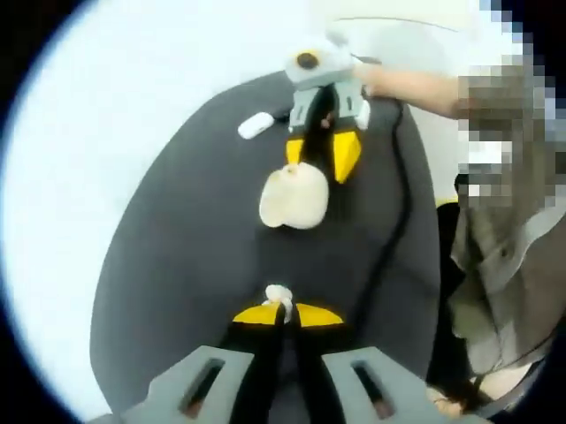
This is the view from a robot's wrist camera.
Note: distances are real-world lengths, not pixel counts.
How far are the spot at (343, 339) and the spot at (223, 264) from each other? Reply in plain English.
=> Close to 5.7 inches.
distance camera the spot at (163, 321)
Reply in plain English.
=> Approximately 6.5 inches.
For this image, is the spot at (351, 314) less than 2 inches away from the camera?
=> nope
